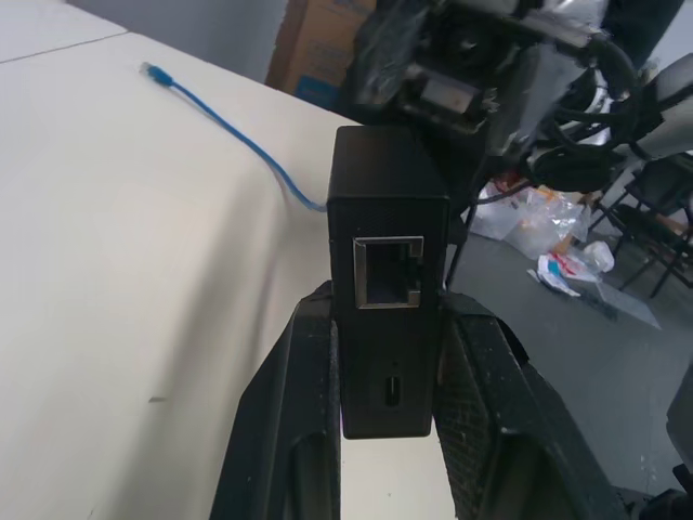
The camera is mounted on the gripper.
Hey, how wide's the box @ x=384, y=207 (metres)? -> Around 0.020 metres
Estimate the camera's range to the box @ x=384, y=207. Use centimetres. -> Around 7.6 centimetres
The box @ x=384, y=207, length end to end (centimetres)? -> Around 7.7 centimetres
